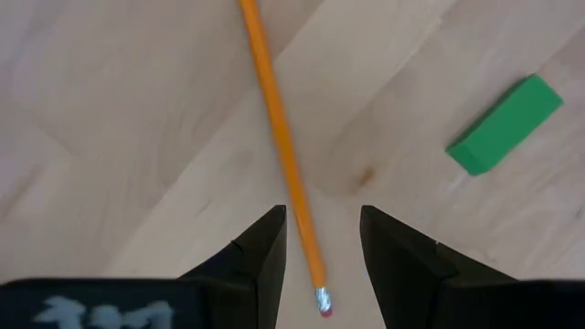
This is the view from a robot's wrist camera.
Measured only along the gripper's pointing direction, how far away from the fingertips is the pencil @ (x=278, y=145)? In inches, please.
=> Roughly 1.9 in ahead of the tips.
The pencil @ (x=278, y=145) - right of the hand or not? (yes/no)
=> no
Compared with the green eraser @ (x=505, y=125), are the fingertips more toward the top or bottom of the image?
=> The fingertips are closer to the bottom edge than the green eraser @ (x=505, y=125).
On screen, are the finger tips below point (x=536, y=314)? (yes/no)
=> No.
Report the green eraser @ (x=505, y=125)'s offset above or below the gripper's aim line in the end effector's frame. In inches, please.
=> Move 1.0 in up.
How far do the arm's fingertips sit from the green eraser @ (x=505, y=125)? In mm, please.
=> About 100 mm from the green eraser @ (x=505, y=125).
